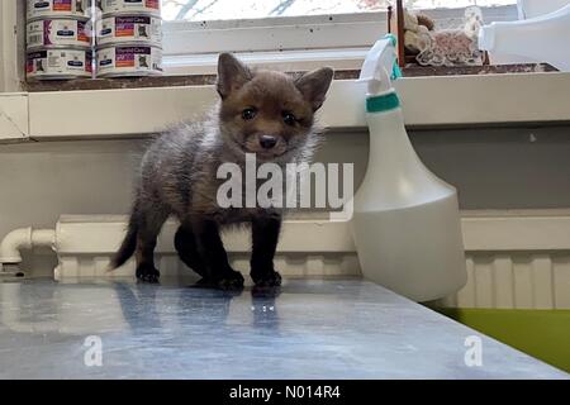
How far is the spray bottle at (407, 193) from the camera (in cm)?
103.0
